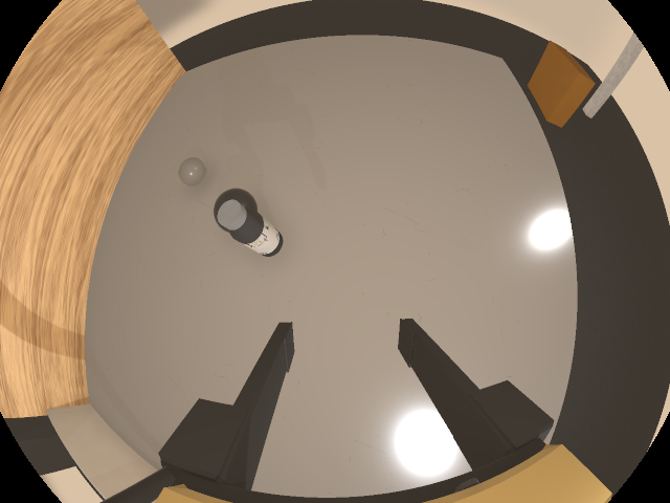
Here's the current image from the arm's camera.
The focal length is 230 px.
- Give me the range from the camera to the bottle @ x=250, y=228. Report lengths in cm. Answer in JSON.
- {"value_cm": 24.1}
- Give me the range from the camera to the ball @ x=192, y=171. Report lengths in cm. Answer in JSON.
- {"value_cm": 33.6}
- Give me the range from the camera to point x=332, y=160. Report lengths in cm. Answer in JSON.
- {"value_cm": 34.9}
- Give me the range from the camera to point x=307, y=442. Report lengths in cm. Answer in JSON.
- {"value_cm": 24.8}
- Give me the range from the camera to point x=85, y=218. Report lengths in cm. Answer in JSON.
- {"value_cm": 36.3}
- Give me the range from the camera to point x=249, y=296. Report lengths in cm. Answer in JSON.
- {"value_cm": 31.2}
